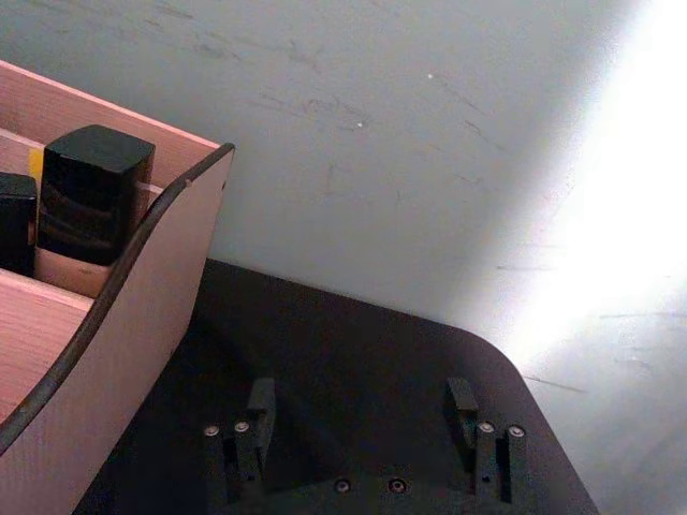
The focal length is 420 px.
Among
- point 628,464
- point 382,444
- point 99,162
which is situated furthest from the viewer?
point 628,464

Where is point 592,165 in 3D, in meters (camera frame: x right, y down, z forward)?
(0.212, -0.078, 0.355)

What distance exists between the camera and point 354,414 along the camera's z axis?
284mm

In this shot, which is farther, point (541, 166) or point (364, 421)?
point (541, 166)

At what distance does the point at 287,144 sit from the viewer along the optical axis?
1.100ft

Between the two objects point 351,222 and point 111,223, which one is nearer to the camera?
point 111,223

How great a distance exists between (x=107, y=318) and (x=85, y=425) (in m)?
0.048

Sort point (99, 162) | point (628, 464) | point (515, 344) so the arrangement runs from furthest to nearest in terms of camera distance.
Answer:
point (628, 464), point (515, 344), point (99, 162)

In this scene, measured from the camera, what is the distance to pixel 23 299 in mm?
141

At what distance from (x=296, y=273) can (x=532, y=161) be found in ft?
0.746

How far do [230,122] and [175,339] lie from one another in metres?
0.169

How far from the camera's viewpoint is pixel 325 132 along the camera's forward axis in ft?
1.089

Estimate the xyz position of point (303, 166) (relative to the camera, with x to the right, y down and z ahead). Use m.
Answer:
(-0.031, -0.074, 0.345)

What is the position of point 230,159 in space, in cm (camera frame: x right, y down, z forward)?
(-6.0, -5.3, 22.9)

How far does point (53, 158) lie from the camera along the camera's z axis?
138 mm

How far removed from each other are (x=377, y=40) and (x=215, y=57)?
11.7cm

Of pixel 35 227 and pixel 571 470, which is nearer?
pixel 35 227

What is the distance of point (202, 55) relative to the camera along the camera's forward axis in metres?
0.301

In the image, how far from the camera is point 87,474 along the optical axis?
18.1cm

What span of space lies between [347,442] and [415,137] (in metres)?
0.231

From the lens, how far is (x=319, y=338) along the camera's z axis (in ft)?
1.103

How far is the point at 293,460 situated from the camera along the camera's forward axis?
9.36 inches

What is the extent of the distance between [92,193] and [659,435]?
2.243ft
